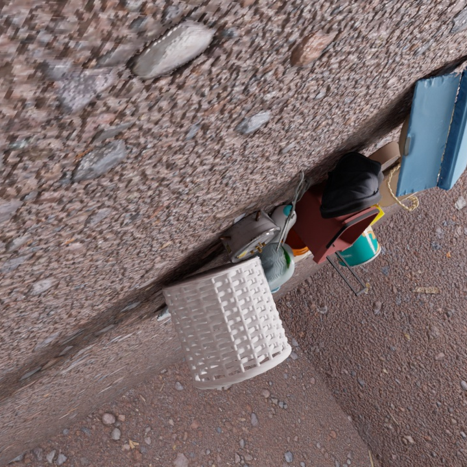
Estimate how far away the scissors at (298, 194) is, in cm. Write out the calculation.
Edges: (302, 171), (300, 255)
Physical size across the view ~ 14.3 cm
Size in the image = sqrt((302 - 300)**2 + (255 - 171)**2) = 84 px
Focal length ~ 600 px
Distance from the camera = focal length * physical size / size in the image = 600 * 14.3 / 84 = 102.1 cm
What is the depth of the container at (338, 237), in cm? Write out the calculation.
Edges: (325, 181), (358, 294)
Physical size across the view ~ 22.8 cm
Size in the image = sqrt((358 - 325)**2 + (294 - 181)**2) = 118 px
Distance from the camera = focal length * physical size / size in the image = 600 * 22.8 / 118 = 115.9 cm
